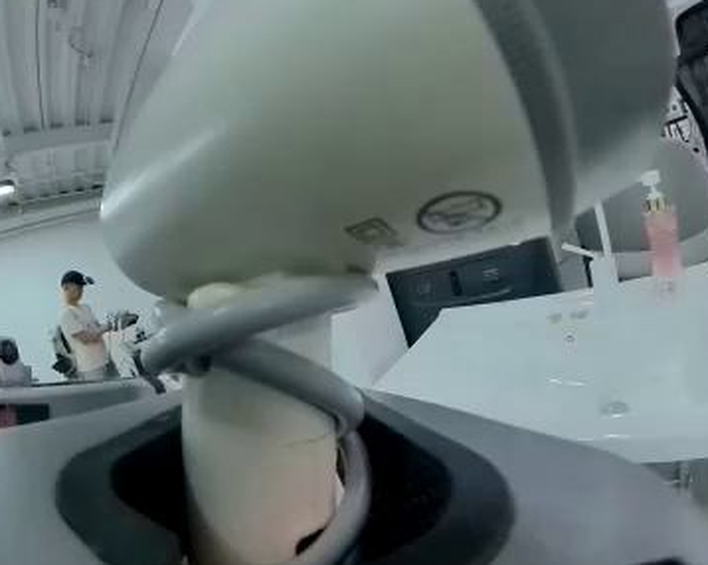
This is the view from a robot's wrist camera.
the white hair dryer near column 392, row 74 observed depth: 4 centimeters
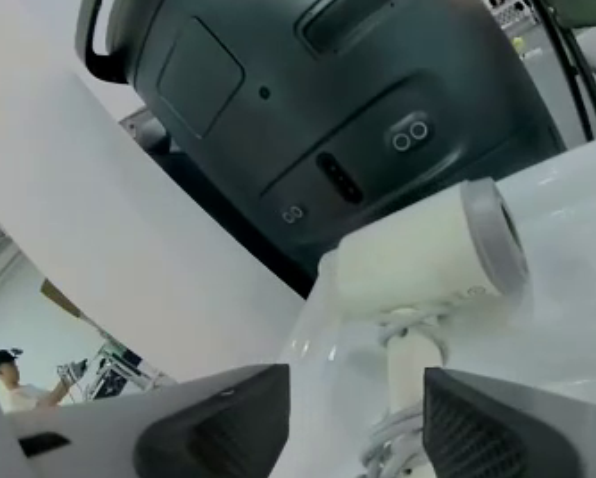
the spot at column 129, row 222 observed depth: 41 centimeters
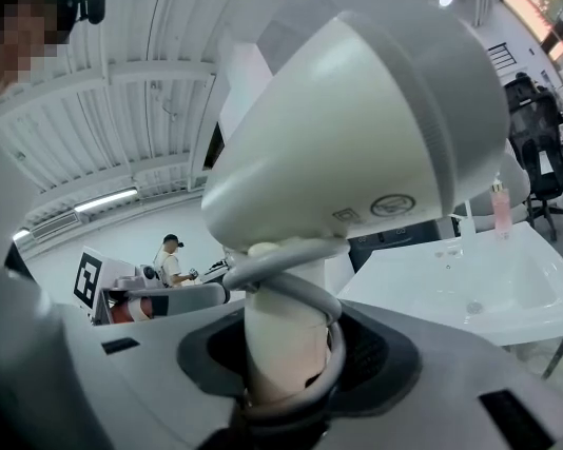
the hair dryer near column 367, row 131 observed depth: 4 centimeters
